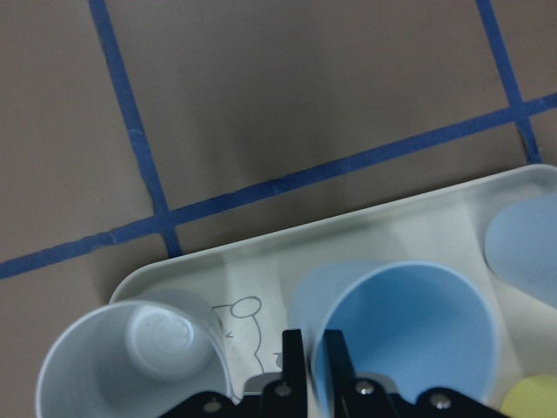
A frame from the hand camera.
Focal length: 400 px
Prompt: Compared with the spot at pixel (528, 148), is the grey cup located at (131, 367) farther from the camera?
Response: No

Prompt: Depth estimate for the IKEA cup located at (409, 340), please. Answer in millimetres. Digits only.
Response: 208

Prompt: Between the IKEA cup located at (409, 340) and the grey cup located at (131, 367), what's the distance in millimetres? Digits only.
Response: 149

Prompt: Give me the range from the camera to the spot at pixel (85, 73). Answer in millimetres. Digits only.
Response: 230

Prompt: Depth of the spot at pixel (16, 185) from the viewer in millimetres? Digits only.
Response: 226

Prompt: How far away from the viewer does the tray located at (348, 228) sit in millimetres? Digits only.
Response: 245

